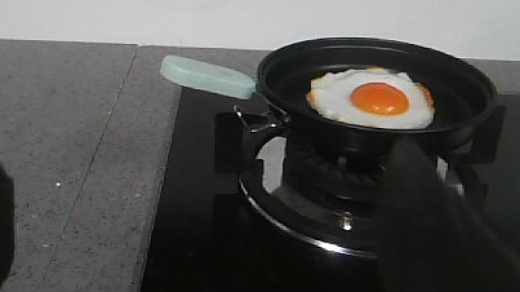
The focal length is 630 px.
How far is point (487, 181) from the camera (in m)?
0.501
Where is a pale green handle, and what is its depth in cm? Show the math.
Location: (191, 73)
Opposite edges: (162, 66), (254, 89)
Span in pixels = √((254 - 162)² + (89 - 66)²) = 95 px
Real span ≈ 6.2 cm
Distance from the camera = focal length × real span / span in pixels = 630 × 6.2 / 95 = 41.1 cm
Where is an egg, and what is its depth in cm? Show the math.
Location: (372, 97)
Opposite edges: (312, 90), (432, 103)
Span in pixels = √((432 - 312)² + (103 - 90)²) = 121 px
Real span ≈ 8.7 cm
Distance from the camera = focal length × real span / span in pixels = 630 × 8.7 / 121 = 45.3 cm
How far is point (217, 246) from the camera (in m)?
0.419
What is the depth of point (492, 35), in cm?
72.8
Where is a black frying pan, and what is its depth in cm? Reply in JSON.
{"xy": [463, 92], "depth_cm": 46.8}
